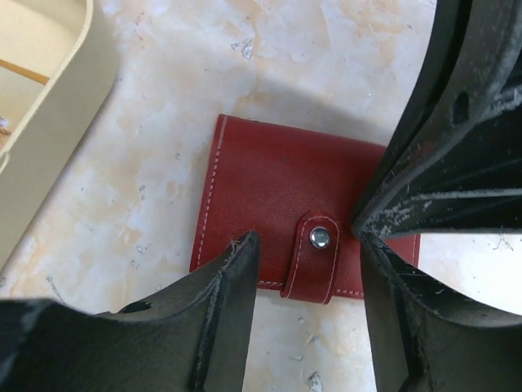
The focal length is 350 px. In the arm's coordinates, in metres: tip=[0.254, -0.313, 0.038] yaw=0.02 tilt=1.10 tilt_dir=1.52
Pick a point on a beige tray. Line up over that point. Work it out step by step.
Beige tray: pixel (37, 57)
Where the gripper would land: (306, 242)
Gap right in the image ≈ -0.124 m
Gap up in the image ≈ 0.083 m
Image right, in the arm's axes = (cos(yaw), sin(yaw)) = (cos(0.02), sin(0.02)) = (1.000, 0.020)
Image up, in the arm's axes = (-sin(yaw), cos(yaw)) = (-0.020, 1.000)
Move = gap right × image right + gap up × image up = -0.124 × (1.000, 0.020) + 0.083 × (-0.020, 1.000) = (-0.126, 0.081) m
New position = tip + move = (0.254, -0.313) + (-0.126, 0.081) = (0.128, -0.232) m
Length of the move = √((-0.126)² + 0.081²) = 0.150 m
Already lined up (within 0.02 m)? 0.150 ≥ 0.02, so no
